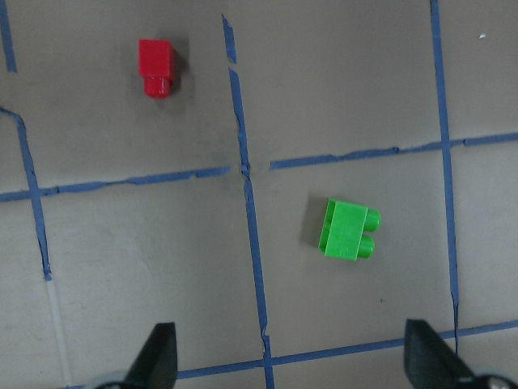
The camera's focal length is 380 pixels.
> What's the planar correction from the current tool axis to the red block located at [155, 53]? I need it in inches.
The sideways and vertical offset from the gripper's axis to the red block located at [155, 53] is 4.7 inches left and 6.9 inches up.
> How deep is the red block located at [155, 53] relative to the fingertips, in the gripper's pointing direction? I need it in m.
That'd be 0.243 metres.
